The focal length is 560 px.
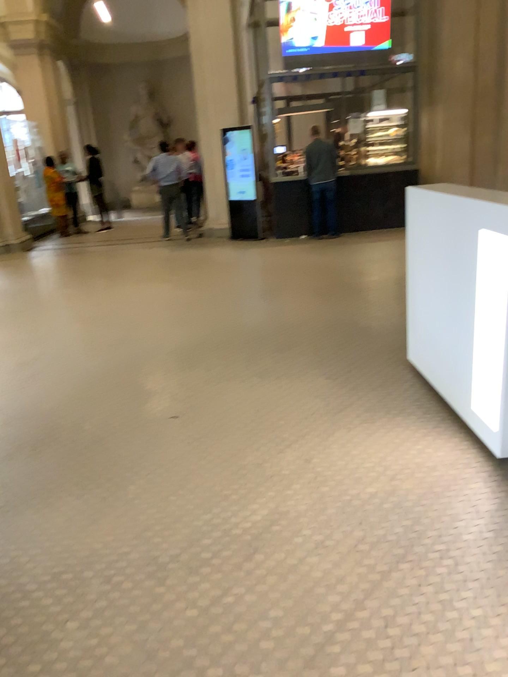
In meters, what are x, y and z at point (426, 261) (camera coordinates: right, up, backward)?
(0.93, 0.41, -3.05)

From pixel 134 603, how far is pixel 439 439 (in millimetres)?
1664

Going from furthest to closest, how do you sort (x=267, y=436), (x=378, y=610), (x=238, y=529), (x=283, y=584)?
(x=267, y=436) > (x=238, y=529) > (x=283, y=584) > (x=378, y=610)

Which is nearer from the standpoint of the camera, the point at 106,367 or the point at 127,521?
the point at 127,521

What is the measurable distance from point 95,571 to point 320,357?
2372 mm

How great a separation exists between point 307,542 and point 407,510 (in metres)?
0.46

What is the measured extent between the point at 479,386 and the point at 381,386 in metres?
0.98

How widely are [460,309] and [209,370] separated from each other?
1892 millimetres

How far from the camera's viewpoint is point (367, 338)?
4.40 metres

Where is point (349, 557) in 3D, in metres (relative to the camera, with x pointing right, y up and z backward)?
(0.35, -0.81, -2.07)

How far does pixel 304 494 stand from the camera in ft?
8.10

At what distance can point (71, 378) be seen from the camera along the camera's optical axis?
4.02 meters

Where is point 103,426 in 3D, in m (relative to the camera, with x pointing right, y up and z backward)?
(-0.88, -0.52, -3.26)

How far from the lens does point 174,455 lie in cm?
288

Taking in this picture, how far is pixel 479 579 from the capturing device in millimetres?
1930

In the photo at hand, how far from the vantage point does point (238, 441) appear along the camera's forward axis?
2.97 m

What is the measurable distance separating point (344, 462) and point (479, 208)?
1.30m

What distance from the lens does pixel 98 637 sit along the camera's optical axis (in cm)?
181

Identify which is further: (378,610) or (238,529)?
(238,529)

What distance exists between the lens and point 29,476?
9.10ft

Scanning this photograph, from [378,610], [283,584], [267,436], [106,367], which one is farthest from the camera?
[106,367]

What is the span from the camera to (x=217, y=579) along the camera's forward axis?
201 centimetres
